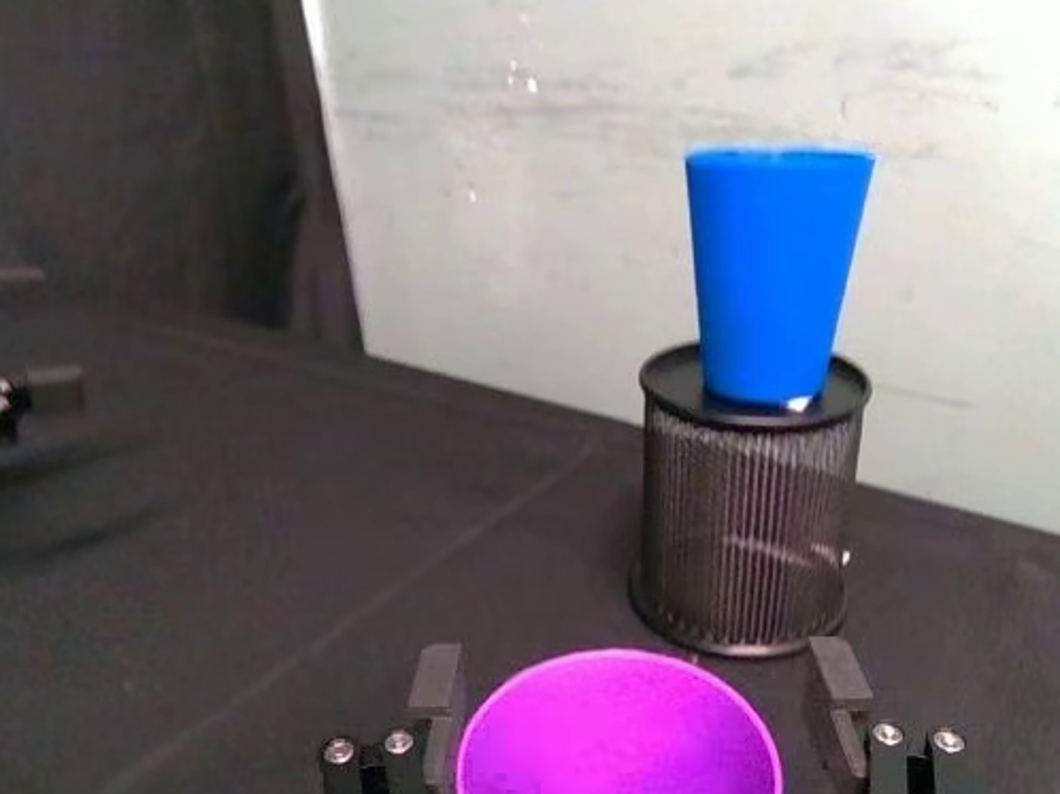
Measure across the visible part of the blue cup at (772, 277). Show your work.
Real span ≈ 4.9 cm
Opposite edges: (697, 277), (846, 277)
Span in the image = 846 - 697 = 149 px
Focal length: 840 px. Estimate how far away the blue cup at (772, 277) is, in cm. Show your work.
Depth = focal length * real span / span in the image = 840 * 4.9 / 149 = 27.6 cm
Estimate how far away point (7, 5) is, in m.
0.718
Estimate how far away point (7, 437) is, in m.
0.321
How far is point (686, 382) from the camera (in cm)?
31.6
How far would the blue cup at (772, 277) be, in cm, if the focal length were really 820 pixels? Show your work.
Depth = focal length * real span / span in the image = 820 * 4.9 / 149 = 27.0 cm
